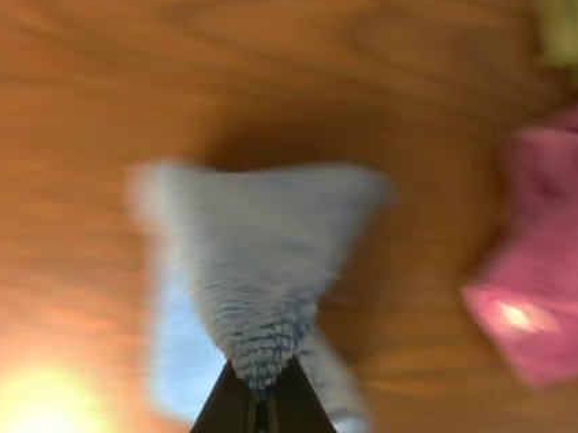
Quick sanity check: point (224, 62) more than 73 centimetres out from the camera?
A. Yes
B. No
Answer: B
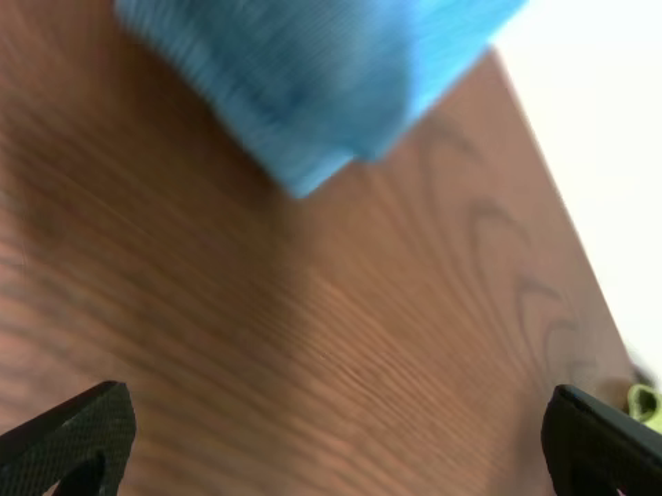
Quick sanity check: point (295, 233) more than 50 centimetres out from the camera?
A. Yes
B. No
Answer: B
